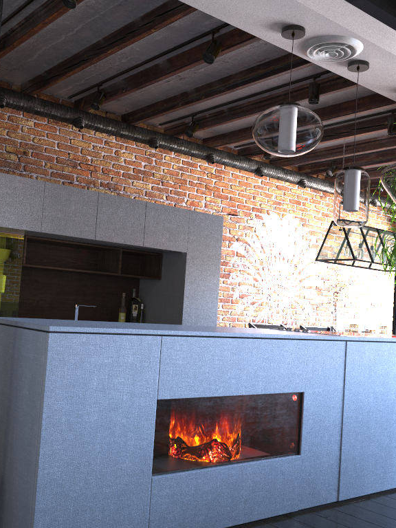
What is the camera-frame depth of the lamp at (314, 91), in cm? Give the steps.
Edges: (314, 78), (312, 104)
Actual size parallel to the image plane: about 20.1 cm
Apparent size = sqrt((314 - 312)^2 + (104 - 78)^2) = 26 px
Focal length: about 610 px
Depth = focal length * actual size / apparent size = 610 * 20.1 / 26 = 471.6 cm
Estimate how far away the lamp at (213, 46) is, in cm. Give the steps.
Edges: (215, 31), (203, 60)
Actual size parallel to the image plane: about 19.8 cm
Apparent size = sqrt((215 - 203)^2 + (60 - 31)^2) = 31 px
Depth = focal length * actual size / apparent size = 610 * 19.8 / 31 = 389.6 cm
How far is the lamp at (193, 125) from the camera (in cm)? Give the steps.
Edges: (193, 115), (185, 135)
Actual size parallel to the image plane: about 20.0 cm
Apparent size = sqrt((193 - 185)^2 + (135 - 115)^2) = 22 px
Depth = focal length * actual size / apparent size = 610 * 20.0 / 22 = 554.5 cm
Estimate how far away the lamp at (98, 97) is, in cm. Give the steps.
Edges: (102, 90), (94, 110)
Actual size parallel to the image plane: about 18.1 cm
Apparent size = sqrt((102 - 94)^2 + (110 - 90)^2) = 22 px
Depth = focal length * actual size / apparent size = 610 * 18.1 / 22 = 501.9 cm
